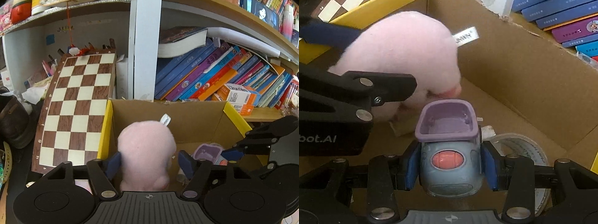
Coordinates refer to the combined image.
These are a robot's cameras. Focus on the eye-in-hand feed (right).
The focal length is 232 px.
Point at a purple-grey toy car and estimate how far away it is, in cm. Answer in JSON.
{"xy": [448, 161], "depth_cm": 11.1}
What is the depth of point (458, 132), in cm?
11.8
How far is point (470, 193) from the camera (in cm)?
11.4
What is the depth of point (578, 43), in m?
0.28
